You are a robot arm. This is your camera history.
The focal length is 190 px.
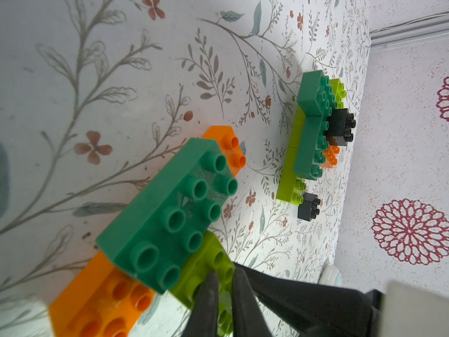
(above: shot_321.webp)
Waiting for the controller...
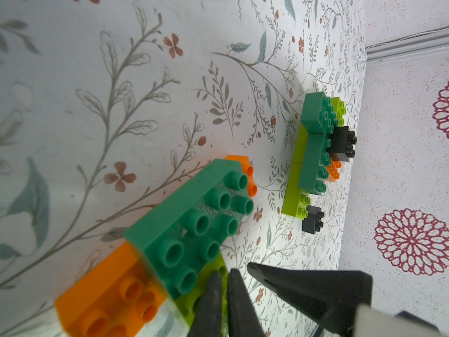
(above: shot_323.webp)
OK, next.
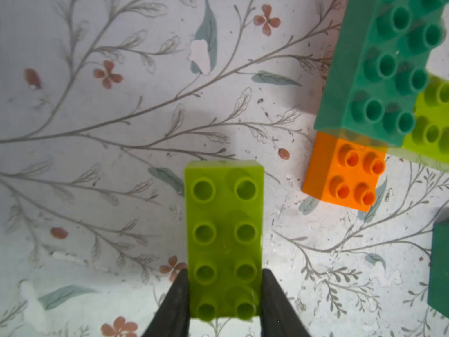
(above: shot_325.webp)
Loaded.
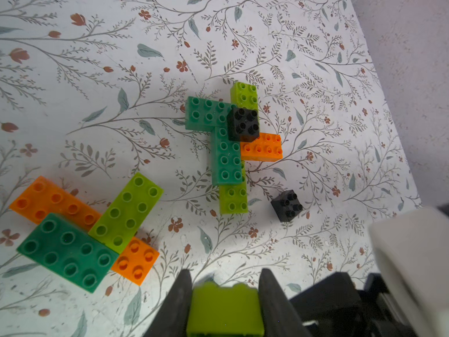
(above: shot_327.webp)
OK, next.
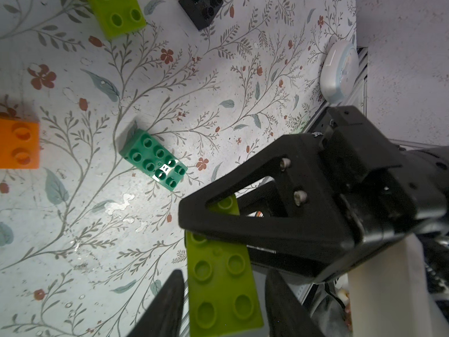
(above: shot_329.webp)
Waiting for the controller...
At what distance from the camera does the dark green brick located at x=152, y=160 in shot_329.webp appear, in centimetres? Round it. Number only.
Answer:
20
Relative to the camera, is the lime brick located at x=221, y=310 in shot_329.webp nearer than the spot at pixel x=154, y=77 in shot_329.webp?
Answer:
yes
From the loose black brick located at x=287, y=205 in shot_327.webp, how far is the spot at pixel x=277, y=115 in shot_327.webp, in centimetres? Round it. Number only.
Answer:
15
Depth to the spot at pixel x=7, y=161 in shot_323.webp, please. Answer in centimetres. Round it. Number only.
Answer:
7
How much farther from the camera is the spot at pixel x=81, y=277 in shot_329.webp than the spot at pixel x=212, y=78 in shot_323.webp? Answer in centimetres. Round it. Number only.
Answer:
7
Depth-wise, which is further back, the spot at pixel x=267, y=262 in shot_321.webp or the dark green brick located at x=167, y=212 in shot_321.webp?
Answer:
spot at pixel x=267, y=262 in shot_321.webp
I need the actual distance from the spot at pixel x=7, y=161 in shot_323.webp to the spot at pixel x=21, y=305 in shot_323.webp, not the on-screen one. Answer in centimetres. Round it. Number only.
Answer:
5
